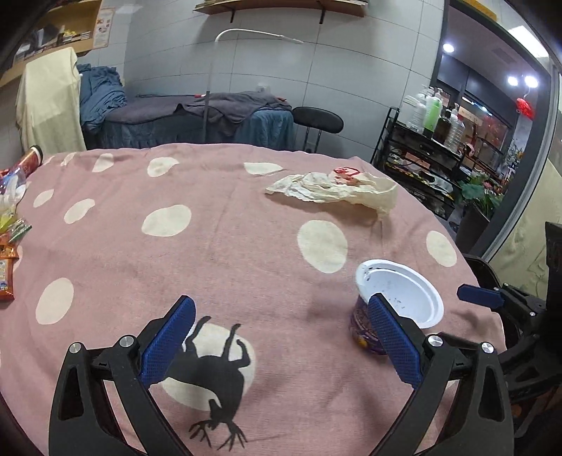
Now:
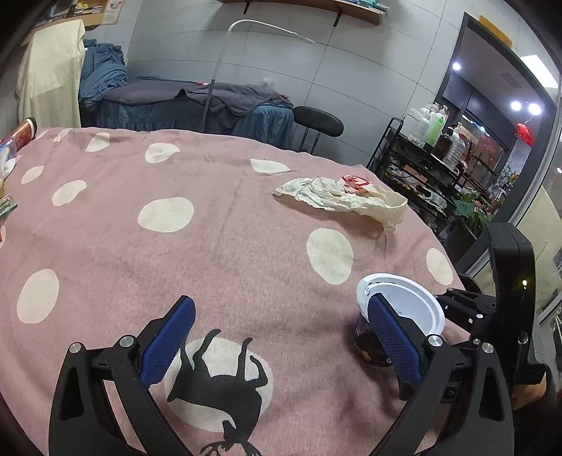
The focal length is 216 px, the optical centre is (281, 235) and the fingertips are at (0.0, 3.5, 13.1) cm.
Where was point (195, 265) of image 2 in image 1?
[190, 262]
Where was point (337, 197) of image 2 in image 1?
[326, 189]
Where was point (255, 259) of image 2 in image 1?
[246, 253]
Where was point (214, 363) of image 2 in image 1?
[202, 345]
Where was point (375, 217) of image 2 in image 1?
[367, 205]
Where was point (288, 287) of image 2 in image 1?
[278, 277]
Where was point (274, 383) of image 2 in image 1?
[257, 365]
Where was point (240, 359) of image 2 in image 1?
[227, 342]
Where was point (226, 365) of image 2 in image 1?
[213, 347]
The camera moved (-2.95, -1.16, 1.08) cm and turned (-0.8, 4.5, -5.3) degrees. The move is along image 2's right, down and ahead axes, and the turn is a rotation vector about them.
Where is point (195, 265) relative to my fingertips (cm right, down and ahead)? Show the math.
In image 1: (190, 262)
Lens distortion: small
Corrected for the turn = (190, 262) rotated by (0.8, -4.5, 5.3) degrees = (167, 250)
Shift in x = 167 - 195 = -28 px
Pixels from centre = 167 - 281 = -114 px
Depth = (focal length * move right - pixels from centre * move ahead) / shift = (216 * (-2.95) - (-114) * 1.08) / (-28) = (-637.2 - (-123.12)) / (-28) = -514.08 / (-28) = 18.4 cm
Right of the camera: about -7.9 cm
Down from the camera: about 2.7 cm
From the fingertips = (right, down, depth) - fingertips = (-7.9, 2.7, 18.4) - (0.0, 3.5, 13.1) = (-7.9, -0.8, 5.3) cm
Between the fingers? no
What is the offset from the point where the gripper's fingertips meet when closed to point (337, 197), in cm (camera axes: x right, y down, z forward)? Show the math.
In image 1: (326, 189)
Lens distortion: small
Corrected for the turn = (326, 189) rotated by (0.8, -4.5, 5.3) degrees = (313, 190)
Shift in x = 313 - 337 = -24 px
Pixels from centre = 313 - 281 = 32 px
Depth = (focal length * move right - pixels from centre * move ahead) / shift = (216 * (-2.95) - 32 * 1.08) / (-24) = (-637.2 - 34.56) / (-24) = -671.76 / (-24) = 28.0 cm
Right of the camera: about 7.4 cm
Down from the camera: about -5.1 cm
From the fingertips = (right, down, depth) - fingertips = (7.4, -5.1, 28.0) - (0.0, 3.5, 13.1) = (7.4, -8.6, 14.9) cm
Between the fingers? no
